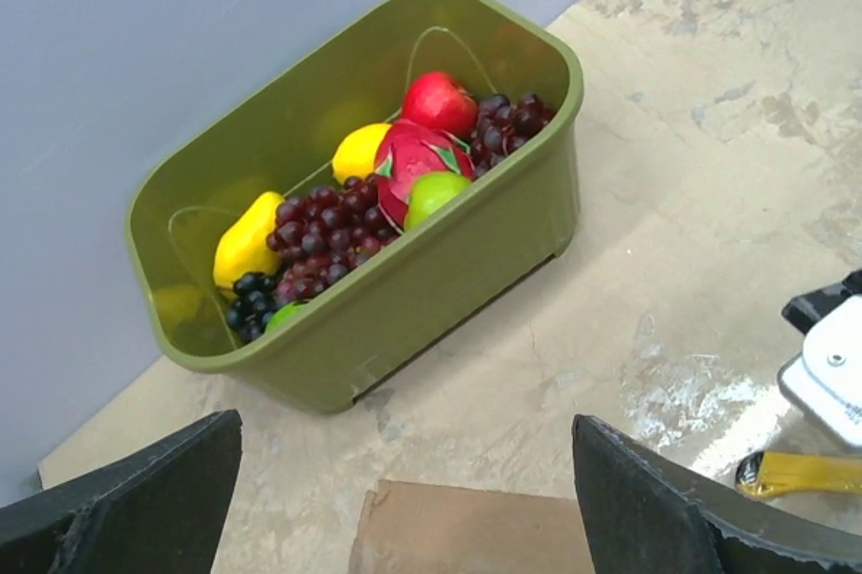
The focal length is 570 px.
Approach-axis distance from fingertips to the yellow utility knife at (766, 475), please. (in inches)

Approx. 4.0 in

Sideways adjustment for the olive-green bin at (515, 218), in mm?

73 mm right

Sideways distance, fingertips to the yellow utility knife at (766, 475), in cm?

23.7 cm right

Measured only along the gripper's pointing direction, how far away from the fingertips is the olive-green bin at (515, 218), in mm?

Approx. 280 mm

